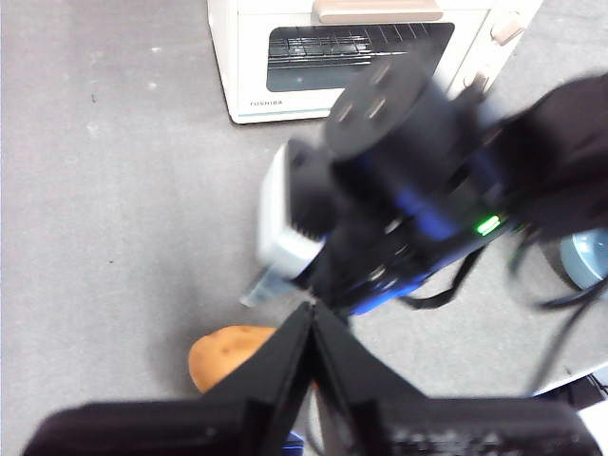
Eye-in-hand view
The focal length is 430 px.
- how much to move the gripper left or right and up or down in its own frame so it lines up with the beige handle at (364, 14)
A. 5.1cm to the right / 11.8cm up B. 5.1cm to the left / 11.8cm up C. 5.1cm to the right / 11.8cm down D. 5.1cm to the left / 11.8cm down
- A
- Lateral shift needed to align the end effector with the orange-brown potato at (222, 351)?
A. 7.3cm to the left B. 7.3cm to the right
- A
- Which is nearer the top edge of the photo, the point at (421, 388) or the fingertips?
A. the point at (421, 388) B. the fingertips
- B
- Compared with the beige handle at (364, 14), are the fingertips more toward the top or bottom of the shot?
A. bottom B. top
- A
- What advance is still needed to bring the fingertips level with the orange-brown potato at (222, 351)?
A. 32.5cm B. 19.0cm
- B
